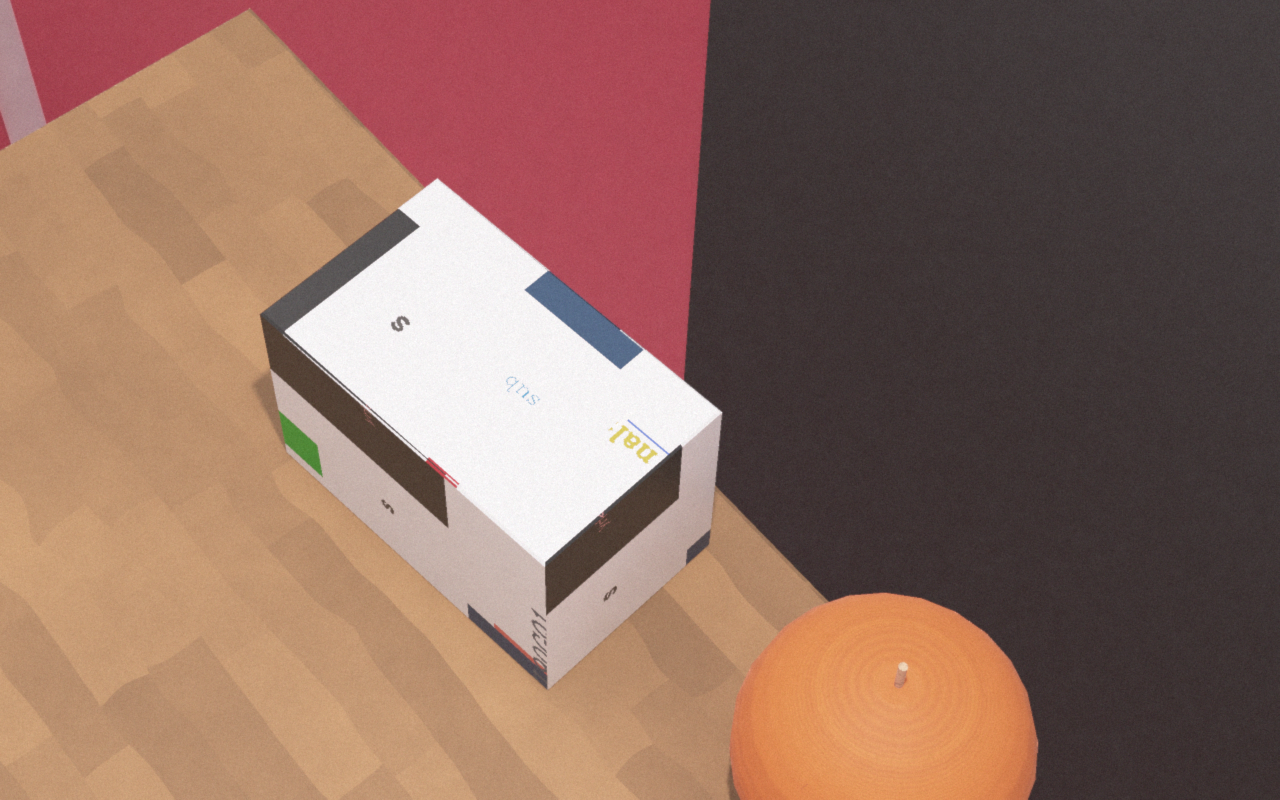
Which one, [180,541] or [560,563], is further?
[180,541]

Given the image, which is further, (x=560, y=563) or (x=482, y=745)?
(x=482, y=745)

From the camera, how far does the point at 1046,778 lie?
1.239m

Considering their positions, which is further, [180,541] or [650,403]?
[180,541]

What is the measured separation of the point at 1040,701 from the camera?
3.919 feet

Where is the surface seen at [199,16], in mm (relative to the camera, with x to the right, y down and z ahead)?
(-335, -292, 1810)

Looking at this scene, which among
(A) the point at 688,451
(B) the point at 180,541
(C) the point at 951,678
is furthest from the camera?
(B) the point at 180,541

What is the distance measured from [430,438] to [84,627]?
0.132 meters

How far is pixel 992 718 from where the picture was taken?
0.620 meters

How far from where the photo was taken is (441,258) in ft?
2.254

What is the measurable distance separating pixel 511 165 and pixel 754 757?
114.9cm

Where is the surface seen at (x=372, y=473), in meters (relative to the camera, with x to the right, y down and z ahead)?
(-0.078, 0.021, 0.691)

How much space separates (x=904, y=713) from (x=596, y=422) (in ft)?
0.389

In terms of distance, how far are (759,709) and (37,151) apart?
335 mm

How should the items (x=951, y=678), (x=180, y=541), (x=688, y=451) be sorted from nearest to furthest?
1. (x=951, y=678)
2. (x=688, y=451)
3. (x=180, y=541)

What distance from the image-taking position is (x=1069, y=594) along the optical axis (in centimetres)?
110.7

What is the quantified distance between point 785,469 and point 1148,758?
261mm

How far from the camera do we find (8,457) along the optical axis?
737mm

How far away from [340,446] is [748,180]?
476 mm

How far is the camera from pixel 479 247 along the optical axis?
68.9 centimetres

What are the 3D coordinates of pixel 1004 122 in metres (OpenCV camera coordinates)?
(0.143, -0.109, 0.934)

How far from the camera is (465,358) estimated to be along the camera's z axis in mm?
669

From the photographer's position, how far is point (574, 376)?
2.185ft
